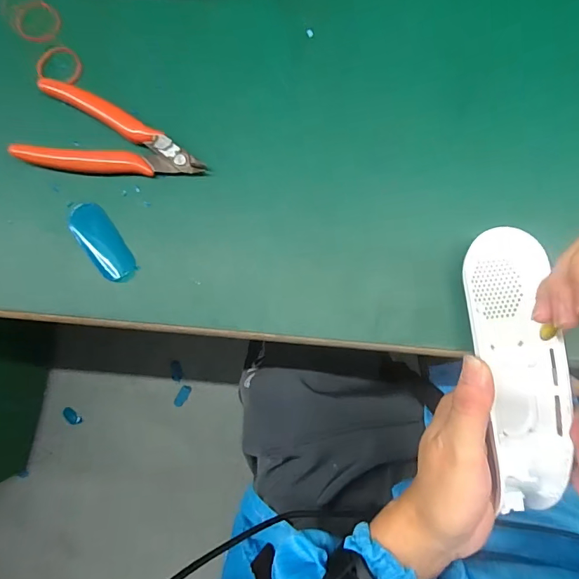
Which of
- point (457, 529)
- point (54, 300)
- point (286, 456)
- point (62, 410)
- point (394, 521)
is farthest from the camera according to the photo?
point (62, 410)

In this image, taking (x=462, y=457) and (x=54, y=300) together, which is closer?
(x=462, y=457)

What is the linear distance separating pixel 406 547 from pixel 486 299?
158mm

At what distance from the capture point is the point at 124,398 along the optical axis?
1.02 m

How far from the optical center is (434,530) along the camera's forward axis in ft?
0.75

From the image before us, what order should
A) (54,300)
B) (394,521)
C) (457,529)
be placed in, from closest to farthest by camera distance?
1. (457,529)
2. (394,521)
3. (54,300)

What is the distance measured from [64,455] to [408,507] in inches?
41.80

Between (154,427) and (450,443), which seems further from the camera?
(154,427)

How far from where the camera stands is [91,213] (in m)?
0.28

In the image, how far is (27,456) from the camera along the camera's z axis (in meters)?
1.06

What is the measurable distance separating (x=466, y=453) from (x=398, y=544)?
7.4cm

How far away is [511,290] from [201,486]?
3.400 ft

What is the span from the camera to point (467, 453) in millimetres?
225

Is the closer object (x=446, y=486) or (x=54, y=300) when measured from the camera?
(x=446, y=486)

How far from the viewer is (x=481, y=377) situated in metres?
0.23

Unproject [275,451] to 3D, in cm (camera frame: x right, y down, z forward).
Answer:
(-1.4, 16.8, 43.1)

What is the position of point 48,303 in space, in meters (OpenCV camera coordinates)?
(-0.205, 0.013, 0.371)

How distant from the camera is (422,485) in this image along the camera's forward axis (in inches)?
9.52

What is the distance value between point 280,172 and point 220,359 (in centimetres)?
68.8

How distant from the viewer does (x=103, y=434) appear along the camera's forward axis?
107.9cm

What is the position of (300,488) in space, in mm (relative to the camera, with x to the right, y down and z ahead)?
(12, 197, 409)

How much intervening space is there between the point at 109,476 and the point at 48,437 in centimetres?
19.7

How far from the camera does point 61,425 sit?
1033 millimetres
